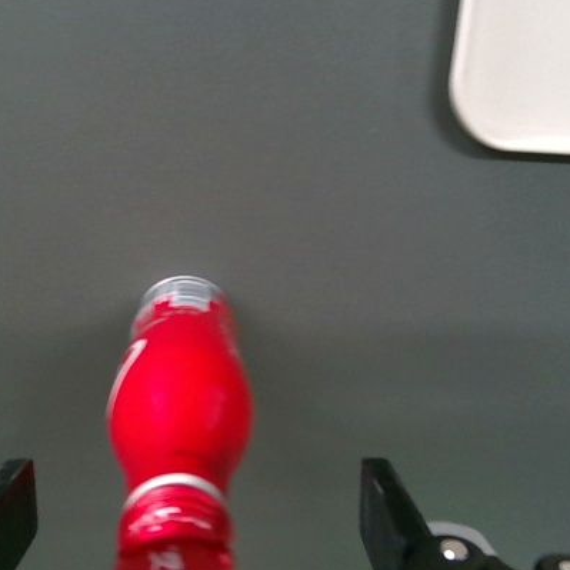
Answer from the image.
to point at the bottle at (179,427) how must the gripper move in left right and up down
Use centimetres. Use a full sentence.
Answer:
In its own frame, the gripper should go toward the bottle at (179,427) by 0.5 cm to the left and 0.3 cm up.
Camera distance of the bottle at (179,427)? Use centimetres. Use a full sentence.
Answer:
Relative to the camera, the bottle at (179,427) sits at a depth of 17.6 cm.
